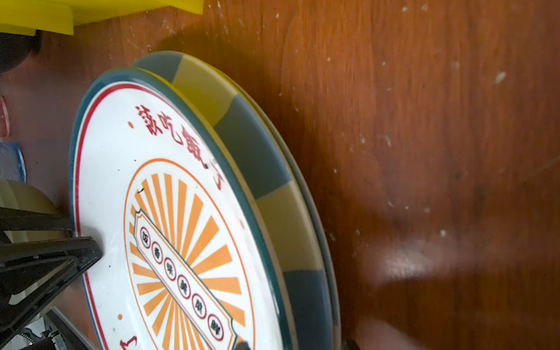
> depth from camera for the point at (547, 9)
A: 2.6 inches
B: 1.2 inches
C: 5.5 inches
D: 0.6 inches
A
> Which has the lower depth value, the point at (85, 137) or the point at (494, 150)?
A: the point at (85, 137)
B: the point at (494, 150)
B
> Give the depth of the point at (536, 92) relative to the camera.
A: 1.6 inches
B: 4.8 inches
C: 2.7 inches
C
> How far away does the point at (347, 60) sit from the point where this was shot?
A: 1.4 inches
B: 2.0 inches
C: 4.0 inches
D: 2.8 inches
C
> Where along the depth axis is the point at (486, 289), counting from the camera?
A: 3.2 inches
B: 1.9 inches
A
